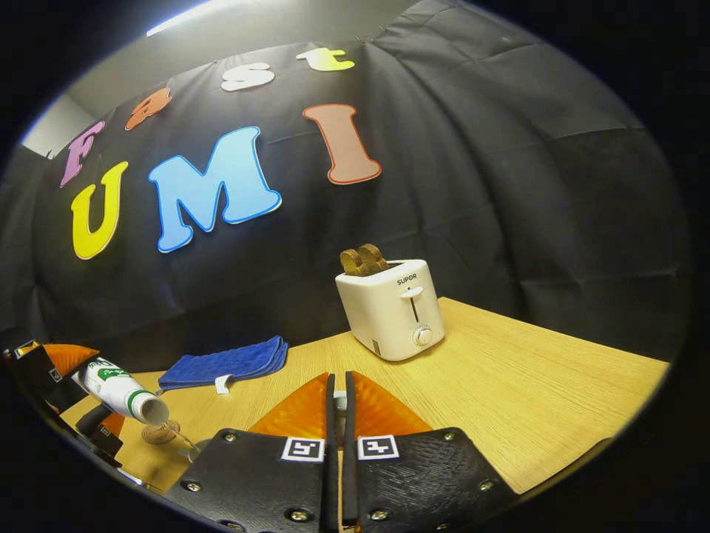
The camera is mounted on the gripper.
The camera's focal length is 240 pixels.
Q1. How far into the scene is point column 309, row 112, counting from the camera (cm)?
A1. 56.7 centimeters

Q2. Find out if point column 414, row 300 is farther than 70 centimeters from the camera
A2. no

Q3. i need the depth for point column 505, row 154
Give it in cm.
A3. 42.7 centimeters

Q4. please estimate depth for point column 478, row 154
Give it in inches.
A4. 19.4 inches

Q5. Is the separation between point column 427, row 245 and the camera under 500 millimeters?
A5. no

